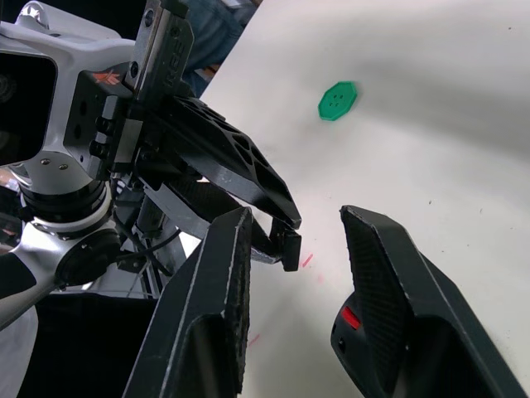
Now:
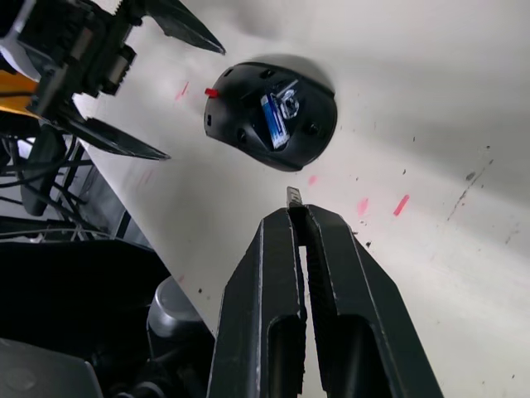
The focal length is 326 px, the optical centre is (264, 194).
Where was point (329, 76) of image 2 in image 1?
[504, 351]
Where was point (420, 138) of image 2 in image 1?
out of view
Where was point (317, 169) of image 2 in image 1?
out of view
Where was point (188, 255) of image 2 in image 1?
out of view
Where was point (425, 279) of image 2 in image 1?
out of view
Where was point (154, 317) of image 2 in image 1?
out of view
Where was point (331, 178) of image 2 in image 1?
out of view
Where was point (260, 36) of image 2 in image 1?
hidden
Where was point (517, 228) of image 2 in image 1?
out of view
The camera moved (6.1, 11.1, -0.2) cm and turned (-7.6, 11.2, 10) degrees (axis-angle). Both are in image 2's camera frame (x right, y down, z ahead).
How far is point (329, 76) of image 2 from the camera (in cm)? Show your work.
In image 1: (504, 351)
Lens distortion: too large to triangulate
Estimated depth ≈ 20.0 cm
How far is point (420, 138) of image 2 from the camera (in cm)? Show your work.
In image 1: out of view, so can't triangulate
Estimated depth ≈ 15.8 cm
